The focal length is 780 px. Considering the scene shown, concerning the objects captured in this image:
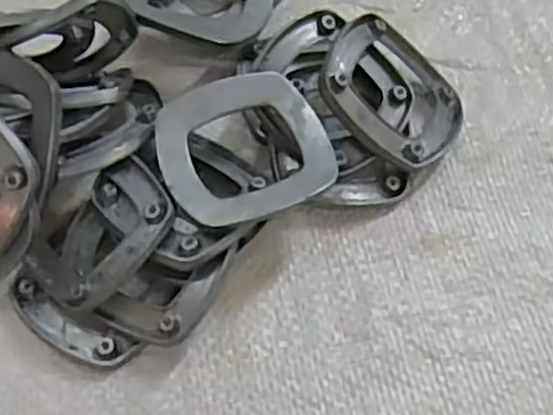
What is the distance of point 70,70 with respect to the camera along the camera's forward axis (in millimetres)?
315

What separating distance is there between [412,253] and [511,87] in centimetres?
9.1

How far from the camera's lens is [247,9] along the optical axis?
13.20 inches

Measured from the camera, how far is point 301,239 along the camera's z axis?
303 mm

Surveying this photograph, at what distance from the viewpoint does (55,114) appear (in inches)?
10.15

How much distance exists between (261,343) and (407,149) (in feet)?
0.305

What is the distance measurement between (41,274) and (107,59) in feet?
0.316

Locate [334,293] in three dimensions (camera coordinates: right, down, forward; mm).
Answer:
(22, 32, 294)

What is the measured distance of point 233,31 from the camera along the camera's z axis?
322 millimetres

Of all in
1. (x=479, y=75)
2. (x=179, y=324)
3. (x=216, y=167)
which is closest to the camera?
(x=179, y=324)

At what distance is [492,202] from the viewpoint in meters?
0.311

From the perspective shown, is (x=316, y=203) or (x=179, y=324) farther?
(x=316, y=203)

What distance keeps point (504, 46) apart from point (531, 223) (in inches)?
3.41

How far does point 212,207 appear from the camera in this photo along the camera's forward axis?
270 millimetres

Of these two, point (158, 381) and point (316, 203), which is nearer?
point (158, 381)

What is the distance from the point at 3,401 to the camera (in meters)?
0.272

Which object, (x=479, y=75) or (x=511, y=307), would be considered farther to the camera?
(x=479, y=75)

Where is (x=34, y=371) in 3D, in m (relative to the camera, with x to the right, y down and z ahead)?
(-0.086, 0.058, 0.276)

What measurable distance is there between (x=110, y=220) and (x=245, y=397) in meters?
0.080

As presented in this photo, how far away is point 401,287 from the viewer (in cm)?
29.5

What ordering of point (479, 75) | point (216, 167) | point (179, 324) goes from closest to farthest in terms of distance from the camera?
point (179, 324) → point (216, 167) → point (479, 75)

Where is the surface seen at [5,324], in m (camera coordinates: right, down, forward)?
(-0.100, 0.043, 0.283)

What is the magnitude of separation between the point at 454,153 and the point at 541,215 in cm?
4.1
